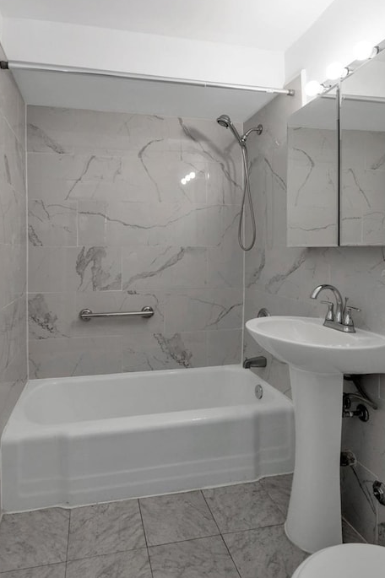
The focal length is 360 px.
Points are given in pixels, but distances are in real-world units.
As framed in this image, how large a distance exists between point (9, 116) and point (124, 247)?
3.51ft

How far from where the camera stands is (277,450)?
84.9 inches

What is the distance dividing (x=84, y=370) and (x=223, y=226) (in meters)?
1.43

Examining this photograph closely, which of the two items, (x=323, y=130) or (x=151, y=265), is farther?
(x=151, y=265)

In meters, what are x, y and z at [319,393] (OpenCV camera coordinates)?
(0.50, 0.41, 1.55)

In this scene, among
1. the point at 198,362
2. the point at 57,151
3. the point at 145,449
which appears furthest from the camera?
the point at 198,362

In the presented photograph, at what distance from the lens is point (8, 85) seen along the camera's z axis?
68.9 inches

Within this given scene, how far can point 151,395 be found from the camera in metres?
2.59

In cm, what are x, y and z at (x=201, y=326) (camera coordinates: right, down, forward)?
(6, 27, 273)

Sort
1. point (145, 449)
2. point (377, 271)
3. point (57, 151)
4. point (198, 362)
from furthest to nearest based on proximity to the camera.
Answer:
point (198, 362), point (57, 151), point (145, 449), point (377, 271)

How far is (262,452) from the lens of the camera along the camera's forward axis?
6.97 ft

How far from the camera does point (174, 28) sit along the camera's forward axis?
1.88m

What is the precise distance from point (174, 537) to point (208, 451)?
17.2 inches

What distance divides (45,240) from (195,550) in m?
1.87

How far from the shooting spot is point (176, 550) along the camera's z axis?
162 centimetres

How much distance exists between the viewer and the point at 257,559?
1.59 metres

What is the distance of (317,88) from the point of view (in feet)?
5.87

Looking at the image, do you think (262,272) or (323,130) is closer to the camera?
(323,130)

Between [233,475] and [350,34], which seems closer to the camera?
[350,34]

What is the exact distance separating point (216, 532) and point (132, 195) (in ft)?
6.44

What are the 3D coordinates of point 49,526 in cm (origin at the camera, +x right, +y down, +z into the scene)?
(-66, 107, 171)

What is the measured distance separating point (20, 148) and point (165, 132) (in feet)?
3.24

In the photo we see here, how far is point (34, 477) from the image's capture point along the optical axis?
1.80 metres
